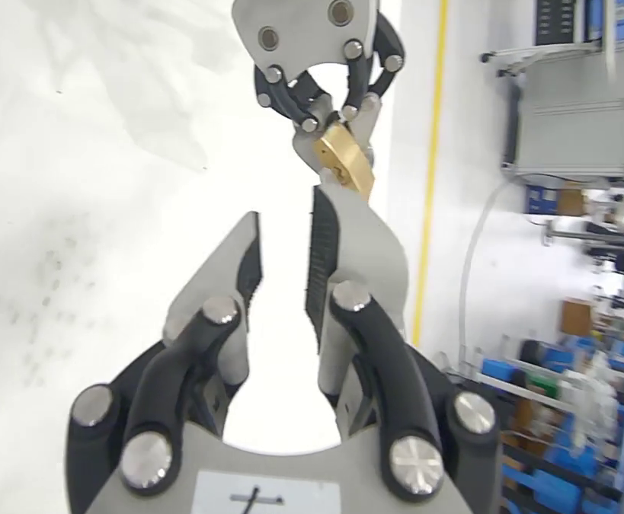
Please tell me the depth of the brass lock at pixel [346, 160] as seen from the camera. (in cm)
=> 18.8 cm.
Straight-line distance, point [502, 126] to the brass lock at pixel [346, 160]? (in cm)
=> 333.4 cm.
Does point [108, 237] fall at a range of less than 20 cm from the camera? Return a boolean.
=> False
